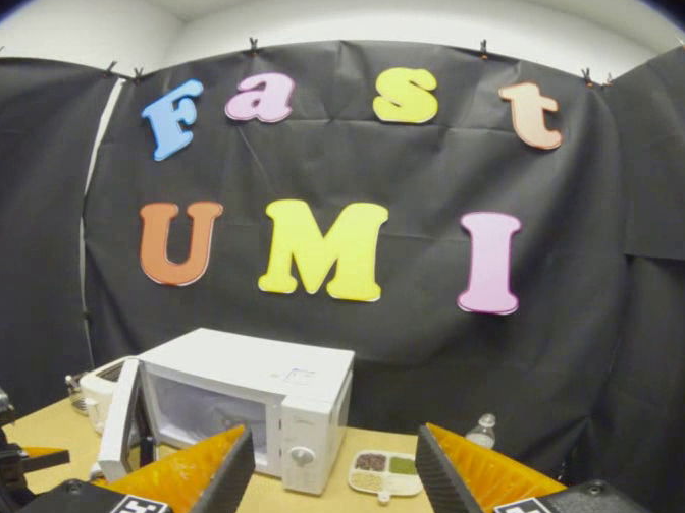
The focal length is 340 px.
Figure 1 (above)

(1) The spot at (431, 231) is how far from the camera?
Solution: 34.4 inches
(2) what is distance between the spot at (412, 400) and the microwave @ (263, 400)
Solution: 20.7 inches
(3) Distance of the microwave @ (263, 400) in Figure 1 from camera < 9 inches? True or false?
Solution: False
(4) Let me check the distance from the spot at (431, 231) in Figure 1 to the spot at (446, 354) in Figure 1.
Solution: 15.3 inches
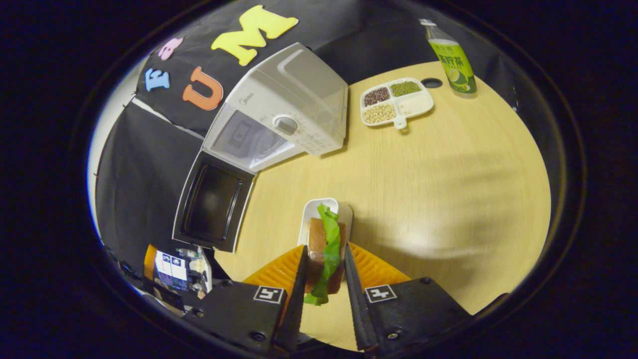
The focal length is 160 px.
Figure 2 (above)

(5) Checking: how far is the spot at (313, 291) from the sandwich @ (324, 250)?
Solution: 1.8 inches
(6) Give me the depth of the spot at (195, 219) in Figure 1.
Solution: 37.0 inches
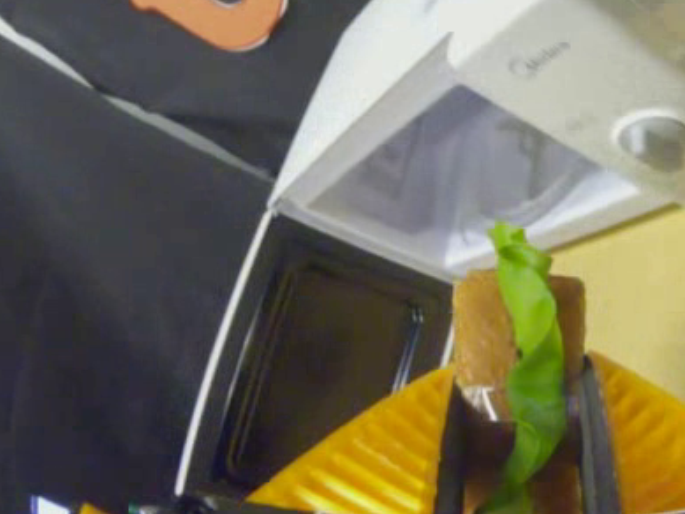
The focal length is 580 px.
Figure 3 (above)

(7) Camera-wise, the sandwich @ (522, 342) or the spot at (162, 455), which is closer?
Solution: The sandwich @ (522, 342)
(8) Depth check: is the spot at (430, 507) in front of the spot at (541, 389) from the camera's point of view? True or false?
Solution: True
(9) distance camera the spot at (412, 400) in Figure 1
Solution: 33.1 inches
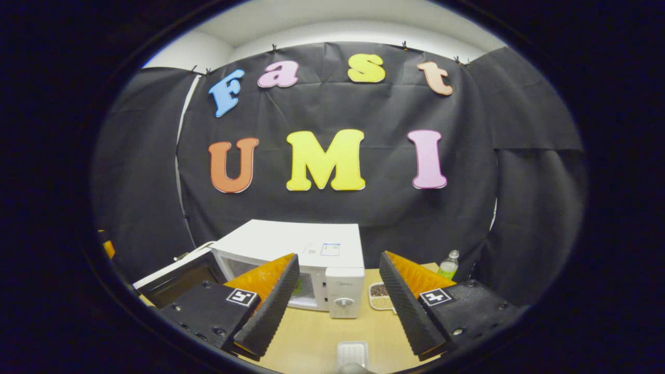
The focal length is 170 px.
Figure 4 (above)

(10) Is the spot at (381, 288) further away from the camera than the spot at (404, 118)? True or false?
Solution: False
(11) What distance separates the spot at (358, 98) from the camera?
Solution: 21.9 inches
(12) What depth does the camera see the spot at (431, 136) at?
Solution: 22.2 inches
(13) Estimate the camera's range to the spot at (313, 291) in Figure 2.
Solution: 4.2 inches
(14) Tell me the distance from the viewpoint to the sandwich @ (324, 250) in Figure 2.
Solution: 4.9 inches
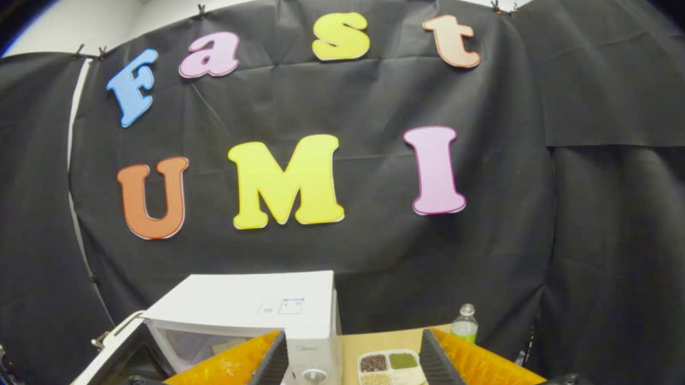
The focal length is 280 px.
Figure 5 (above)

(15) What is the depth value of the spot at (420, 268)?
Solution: 32.2 inches
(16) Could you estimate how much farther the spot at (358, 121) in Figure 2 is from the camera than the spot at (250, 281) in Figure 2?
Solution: 10.4 inches
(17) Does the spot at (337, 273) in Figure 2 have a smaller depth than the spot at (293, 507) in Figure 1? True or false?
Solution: True
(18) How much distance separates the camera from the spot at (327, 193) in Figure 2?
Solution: 12.2 inches
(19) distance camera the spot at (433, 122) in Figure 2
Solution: 8.4 inches
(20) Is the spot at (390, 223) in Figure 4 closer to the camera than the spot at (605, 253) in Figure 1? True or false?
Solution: True
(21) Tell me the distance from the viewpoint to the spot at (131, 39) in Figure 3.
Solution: 36.9 inches
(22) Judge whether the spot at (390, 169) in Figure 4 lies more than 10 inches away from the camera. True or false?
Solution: True
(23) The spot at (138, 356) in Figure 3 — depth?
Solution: 50.8 inches
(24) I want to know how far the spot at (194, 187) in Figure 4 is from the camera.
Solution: 19.7 inches
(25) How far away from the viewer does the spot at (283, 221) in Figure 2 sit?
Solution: 14.5 inches
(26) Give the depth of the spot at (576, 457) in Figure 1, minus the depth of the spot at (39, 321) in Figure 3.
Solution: -21.8 inches
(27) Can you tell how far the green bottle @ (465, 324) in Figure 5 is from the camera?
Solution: 19.3 inches
